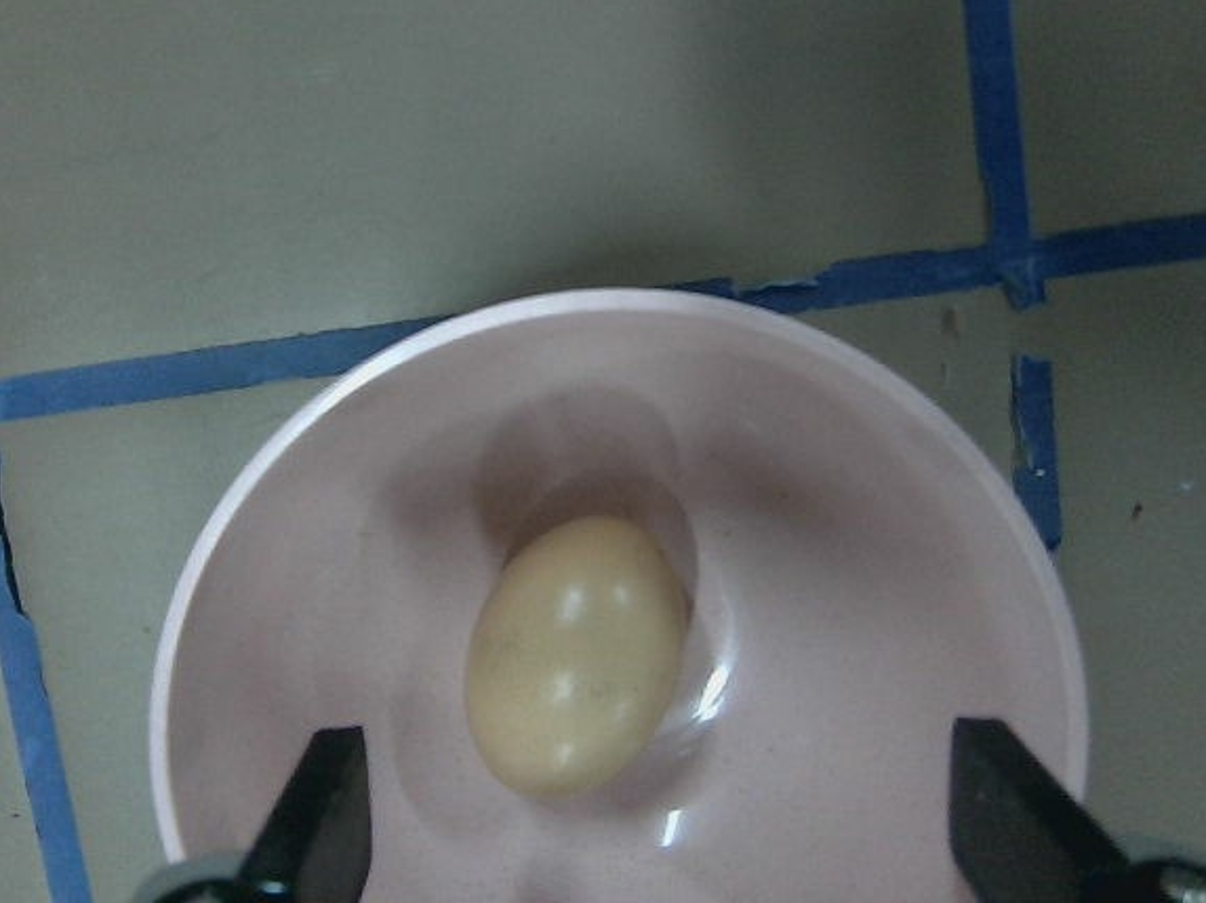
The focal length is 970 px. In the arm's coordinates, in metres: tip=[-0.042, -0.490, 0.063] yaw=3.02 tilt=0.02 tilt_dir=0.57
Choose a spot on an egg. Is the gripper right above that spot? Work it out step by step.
Egg: pixel (581, 624)
Spot straight below the gripper: (641, 670)
Gap right in the picture ≈ -0.011 m
Gap up in the picture ≈ 0.010 m
Picture right, in the arm's axes = (cos(yaw), sin(yaw)) = (cos(3.02), sin(3.02)) = (-0.993, 0.121)
Picture up, in the arm's axes = (-sin(yaw), cos(yaw)) = (-0.121, -0.993)
Move = gap right * picture right + gap up * picture up = -0.011 * (-0.993, 0.121) + 0.010 * (-0.121, -0.993) = (0.010, -0.011) m
Goal = tip + move = (-0.042, -0.490) + (0.010, -0.011) = (-0.032, -0.501) m
Distance to move = sqrt(0.010^2 + (-0.011)^2) = 0.015 m
Lined up (within 0.02 m)? 0.015 < 0.02, so yes
